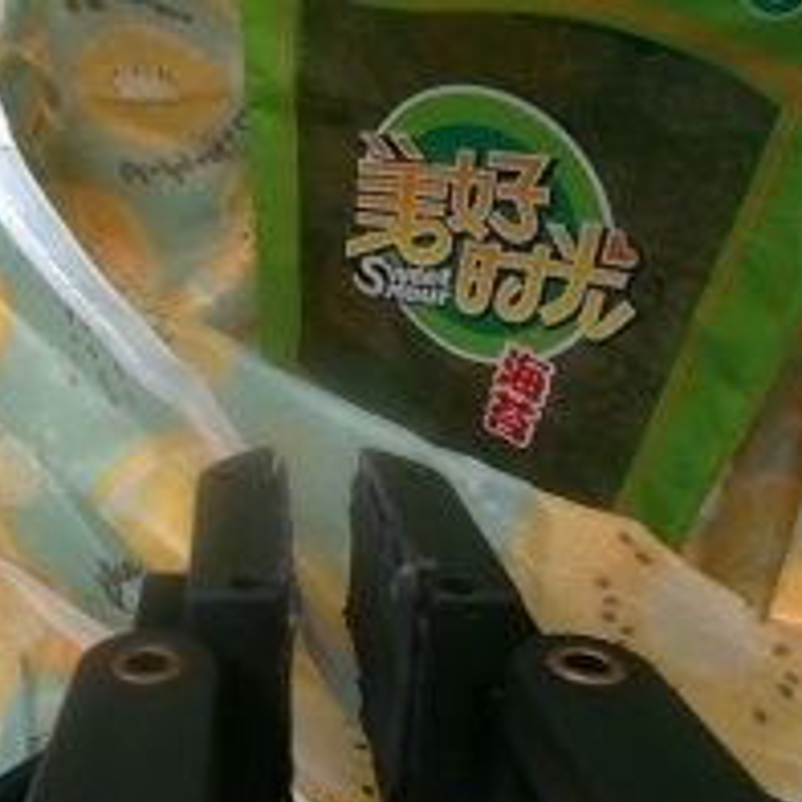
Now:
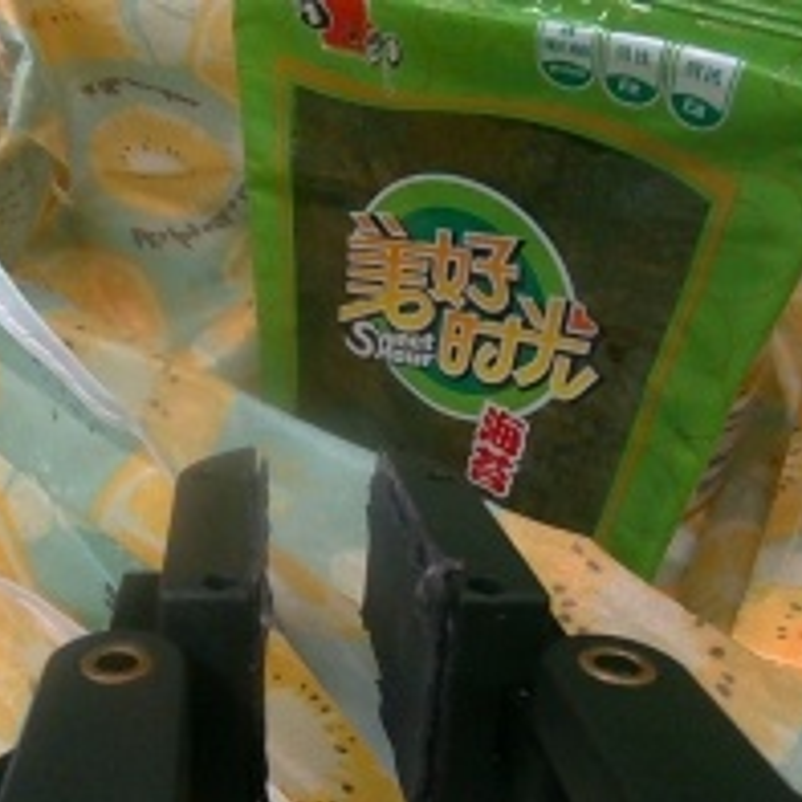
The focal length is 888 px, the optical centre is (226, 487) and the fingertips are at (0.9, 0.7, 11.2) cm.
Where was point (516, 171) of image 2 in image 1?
[551, 79]
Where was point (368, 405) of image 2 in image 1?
[376, 349]
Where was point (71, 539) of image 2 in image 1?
[62, 506]
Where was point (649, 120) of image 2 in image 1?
[712, 9]
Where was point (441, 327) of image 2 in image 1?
[460, 261]
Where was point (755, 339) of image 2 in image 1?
out of view
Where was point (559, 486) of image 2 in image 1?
[586, 434]
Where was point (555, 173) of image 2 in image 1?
[597, 79]
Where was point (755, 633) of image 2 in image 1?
[799, 598]
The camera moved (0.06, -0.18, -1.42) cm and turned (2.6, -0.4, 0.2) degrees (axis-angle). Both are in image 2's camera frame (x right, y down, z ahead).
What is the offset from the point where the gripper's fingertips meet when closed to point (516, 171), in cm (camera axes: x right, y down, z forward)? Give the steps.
Same point in image 1: (551, 79)
Lens distortion: small
Without the rotation = (551, 79) rotated by (-2.6, 0.4, -0.2) degrees = (550, 125)
Parallax in y = 125 - 171 = -46 px
Pixels from centre = 125 - 487 = -362 px
Depth = (focal length * move down - pixels from centre * move ahead) / parallax = (888 * (-0.18) - (-362) * (-1.42)) / (-46) = (-159.84 - 514.04) / (-46) = -673.88 / (-46) = 14.6 cm
Right of the camera = (x - centre x) * depth / focal length = (516 - 226) * 14.6 / 888 = 4.8 cm
Down from the camera = (y - centre y) * depth / focal length = (171 - 487) * 14.6 / 888 = -5.2 cm
From the fingertips = (right, down, depth) - fingertips = (4.8, -5.2, 14.6) - (0.9, 0.7, 11.2) = (3.9, -5.9, 3.4) cm
Would closing now pinch that exact spot? no
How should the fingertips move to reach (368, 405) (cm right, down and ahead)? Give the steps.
Same point in image 1: (376, 349)
Lens distortion: small
Without the rotation = (376, 349) rotated by (-2.6, 0.4, -0.2) degrees = (381, 389)
Parallax in y = 389 - 405 = -16 px
Pixels from centre = 389 - 487 = -98 px
Depth = (focal length * move down - pixels from centre * move ahead) / parallax = (888 * (-0.18) - (-98) * (-1.42)) / (-16) = (-159.84 - 139.16) / (-16) = -299 / (-16) = 18.7 cm
Right of the camera = (x - centre x) * depth / focal length = (368 - 226) * 18.7 / 888 = 3.0 cm
Down from the camera = (y - centre y) * depth / focal length = (405 - 487) * 18.7 / 888 = -1.7 cm
From the fingertips = (right, down, depth) - fingertips = (3.0, -1.7, 18.7) - (0.9, 0.7, 11.2) = (2.1, -2.4, 7.5) cm
Would closing now pinch that exact spot? no
